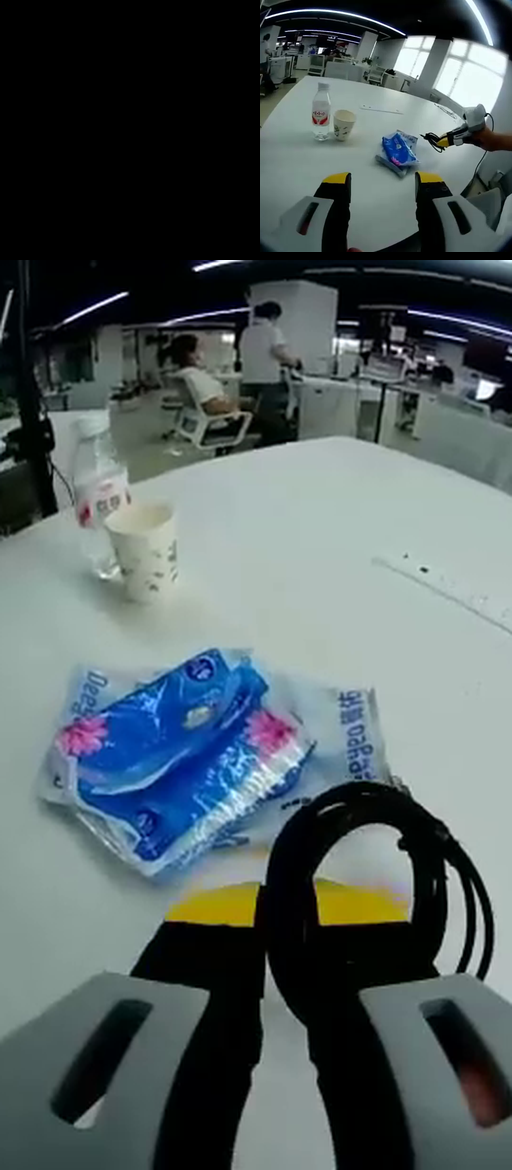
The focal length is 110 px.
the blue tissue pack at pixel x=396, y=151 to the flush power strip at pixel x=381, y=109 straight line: 1.2 ft
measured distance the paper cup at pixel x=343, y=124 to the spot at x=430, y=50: 11.9 ft
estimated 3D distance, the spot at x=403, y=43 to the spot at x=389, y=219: 17.2 ft
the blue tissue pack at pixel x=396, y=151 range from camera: 1.1 ft
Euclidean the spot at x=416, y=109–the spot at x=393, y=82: 9.0 ft
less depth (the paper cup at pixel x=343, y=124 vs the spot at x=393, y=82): The paper cup at pixel x=343, y=124
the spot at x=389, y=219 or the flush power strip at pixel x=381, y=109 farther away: The flush power strip at pixel x=381, y=109
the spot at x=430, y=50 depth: 8.7 ft
